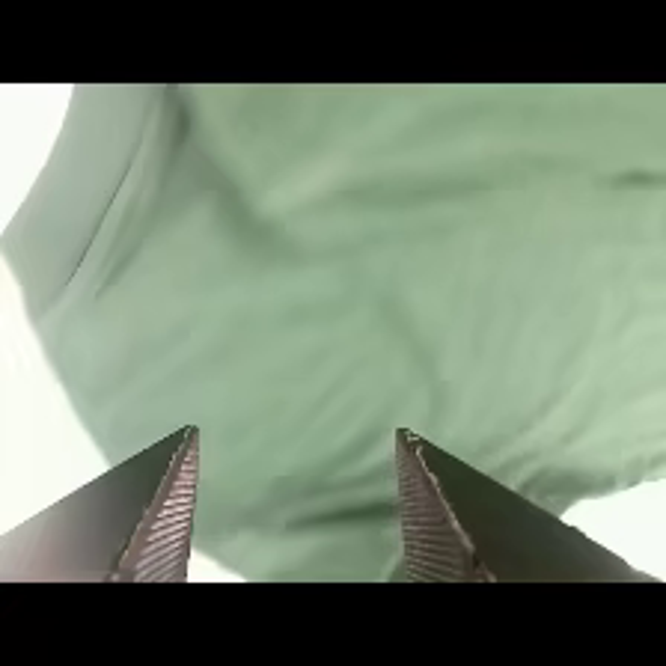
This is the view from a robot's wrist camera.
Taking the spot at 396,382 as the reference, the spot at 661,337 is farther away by 5.2 centimeters.
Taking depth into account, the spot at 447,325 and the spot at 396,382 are 3.6 centimeters apart.
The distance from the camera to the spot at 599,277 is 33.7 centimeters.
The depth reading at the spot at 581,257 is 32.4 centimeters.
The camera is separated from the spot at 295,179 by 24.6 centimeters.
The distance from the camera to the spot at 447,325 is 32.1 centimeters.
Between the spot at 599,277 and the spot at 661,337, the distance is 7.6 centimeters.
